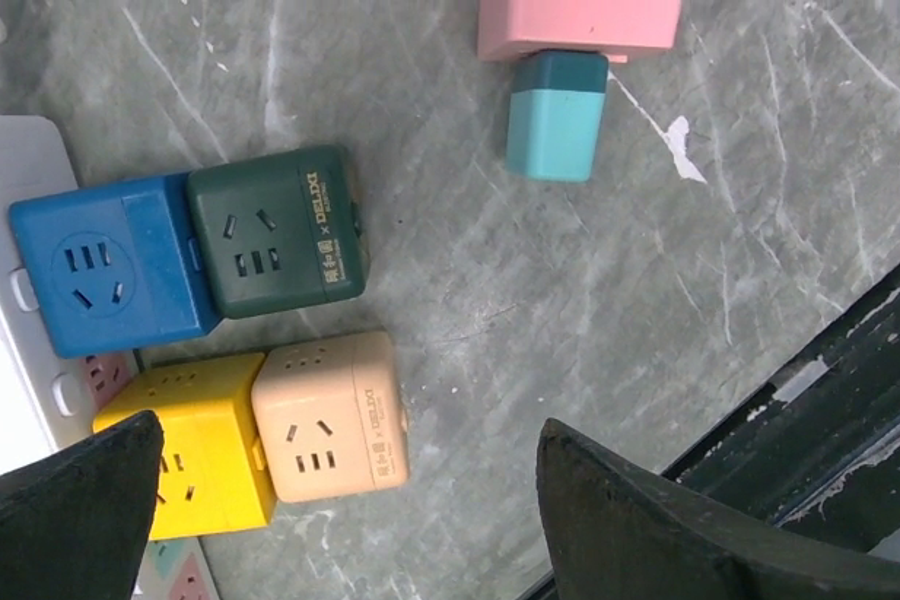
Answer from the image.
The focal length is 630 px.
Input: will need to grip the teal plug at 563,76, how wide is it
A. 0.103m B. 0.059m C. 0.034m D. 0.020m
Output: C.
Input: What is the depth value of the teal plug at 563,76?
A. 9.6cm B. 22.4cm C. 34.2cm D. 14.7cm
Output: B.
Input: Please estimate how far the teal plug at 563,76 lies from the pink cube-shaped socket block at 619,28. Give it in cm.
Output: 2.3cm
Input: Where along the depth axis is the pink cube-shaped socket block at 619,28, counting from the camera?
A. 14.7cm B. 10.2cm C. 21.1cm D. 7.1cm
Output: C.
